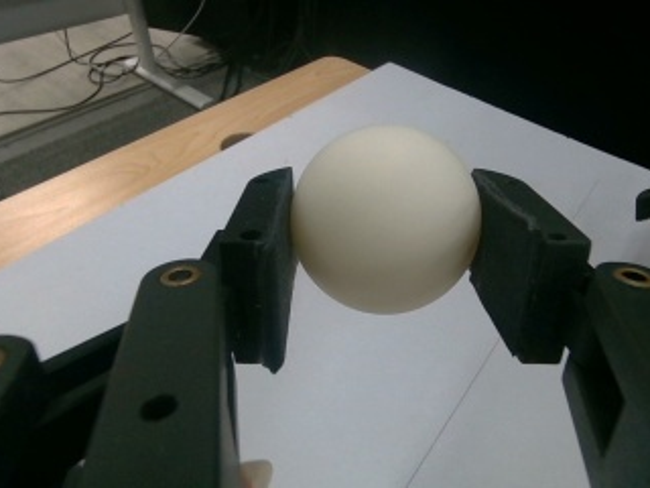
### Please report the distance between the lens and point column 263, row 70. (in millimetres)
about 1988 mm

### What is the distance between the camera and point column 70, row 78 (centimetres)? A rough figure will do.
about 195 cm

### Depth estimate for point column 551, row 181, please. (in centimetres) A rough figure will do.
about 43 cm

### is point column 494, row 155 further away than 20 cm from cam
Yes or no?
yes

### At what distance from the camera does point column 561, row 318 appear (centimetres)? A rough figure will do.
about 8 cm

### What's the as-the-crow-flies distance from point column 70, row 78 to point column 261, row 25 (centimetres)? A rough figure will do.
about 88 cm

